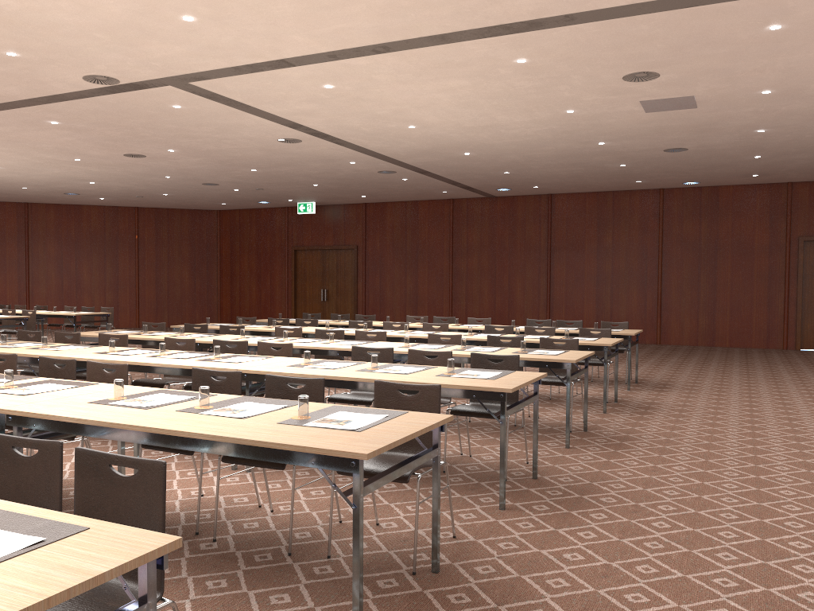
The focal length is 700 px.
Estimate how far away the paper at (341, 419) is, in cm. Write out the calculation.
Endpoints: (306, 425), (387, 415)
Physical size ≈ 41.2 cm
Size in the image = sqrt((387 - 306)^2 + (425 - 415)^2) = 82 px
Depth = focal length * physical size / size in the image = 700 * 41.2 / 82 = 351.7 cm
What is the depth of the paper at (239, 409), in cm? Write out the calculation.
Endpoints: (202, 413), (286, 406)
Physical size ≈ 45.8 cm
Size in the image = sqrt((286 - 202)^2 + (413 - 406)^2) = 84 px
Depth = focal length * physical size / size in the image = 700 * 45.8 / 84 = 381.7 cm
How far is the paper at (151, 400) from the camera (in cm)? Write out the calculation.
Endpoints: (109, 404), (193, 397)
Physical size ≈ 49.4 cm
Size in the image = sqrt((193 - 109)^2 + (404 - 397)^2) = 84 px
Depth = focal length * physical size / size in the image = 700 * 49.4 / 84 = 411.7 cm
